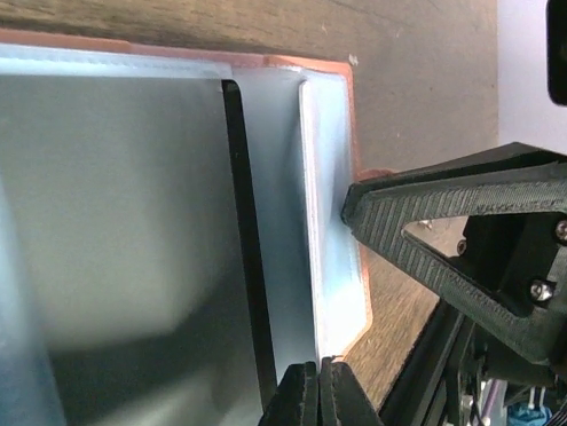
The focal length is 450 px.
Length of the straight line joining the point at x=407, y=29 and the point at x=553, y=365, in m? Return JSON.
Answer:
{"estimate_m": 0.179}
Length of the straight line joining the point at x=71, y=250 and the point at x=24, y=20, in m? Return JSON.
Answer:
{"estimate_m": 0.036}
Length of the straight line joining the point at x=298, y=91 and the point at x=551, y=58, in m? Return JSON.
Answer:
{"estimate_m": 0.109}
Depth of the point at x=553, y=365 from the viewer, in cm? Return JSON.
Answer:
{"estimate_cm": 13.9}
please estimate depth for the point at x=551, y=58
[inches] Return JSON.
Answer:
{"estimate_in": 6.5}
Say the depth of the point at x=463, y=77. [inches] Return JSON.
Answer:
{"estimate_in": 14.6}
